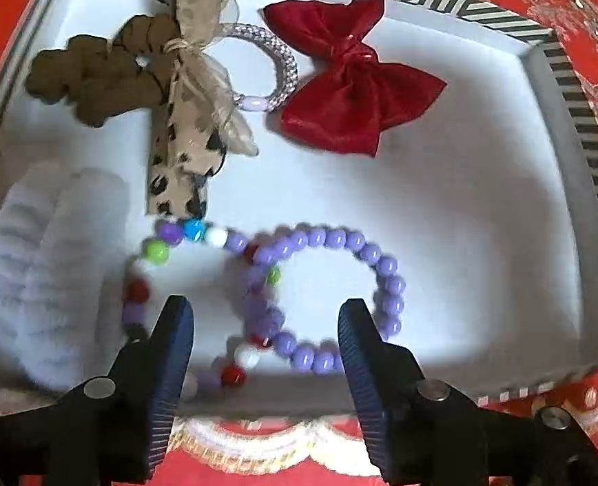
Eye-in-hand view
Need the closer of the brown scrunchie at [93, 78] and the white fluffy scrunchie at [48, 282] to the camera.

the white fluffy scrunchie

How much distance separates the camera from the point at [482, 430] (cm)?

7.0 centimetres

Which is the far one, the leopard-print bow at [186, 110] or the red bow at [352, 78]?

the red bow

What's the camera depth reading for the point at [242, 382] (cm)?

15.7 centimetres

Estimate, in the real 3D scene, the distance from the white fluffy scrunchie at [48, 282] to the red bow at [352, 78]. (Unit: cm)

16.3 centimetres

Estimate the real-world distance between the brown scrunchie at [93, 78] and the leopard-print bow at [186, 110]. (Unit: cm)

5.4 centimetres

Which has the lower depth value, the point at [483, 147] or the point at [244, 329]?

the point at [244, 329]

